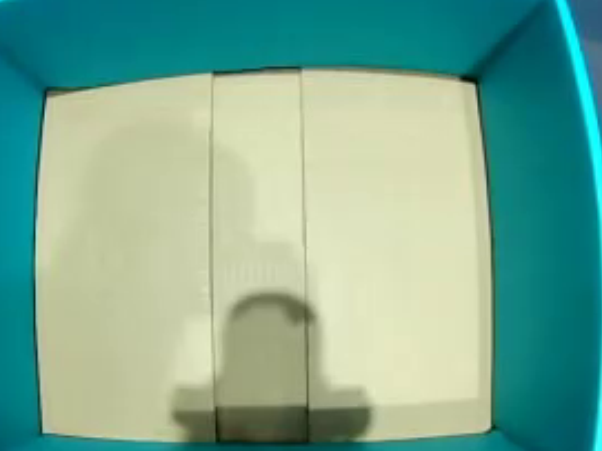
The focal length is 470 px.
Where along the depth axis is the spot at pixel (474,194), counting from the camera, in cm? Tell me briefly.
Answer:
Estimated at 34.9 centimeters.
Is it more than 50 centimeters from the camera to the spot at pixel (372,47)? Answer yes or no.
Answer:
no
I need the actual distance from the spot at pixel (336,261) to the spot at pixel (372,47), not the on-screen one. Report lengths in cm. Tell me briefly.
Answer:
approx 16.0 centimeters
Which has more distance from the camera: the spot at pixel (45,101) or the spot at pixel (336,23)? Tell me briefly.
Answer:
The spot at pixel (45,101) is the farther one.
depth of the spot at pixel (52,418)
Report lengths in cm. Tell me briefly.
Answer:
30.6 centimeters from the camera.
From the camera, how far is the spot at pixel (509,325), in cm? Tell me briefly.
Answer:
About 30.9 centimeters from the camera.
